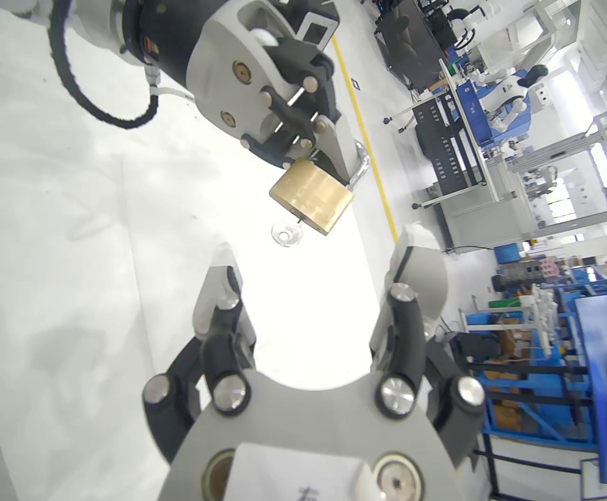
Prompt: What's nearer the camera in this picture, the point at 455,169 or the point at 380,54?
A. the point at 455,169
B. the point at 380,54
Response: A

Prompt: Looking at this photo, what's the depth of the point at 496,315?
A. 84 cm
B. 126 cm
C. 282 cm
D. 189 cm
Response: C

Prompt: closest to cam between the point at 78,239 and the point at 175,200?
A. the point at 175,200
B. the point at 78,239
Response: B

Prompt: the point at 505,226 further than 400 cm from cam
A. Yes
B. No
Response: B

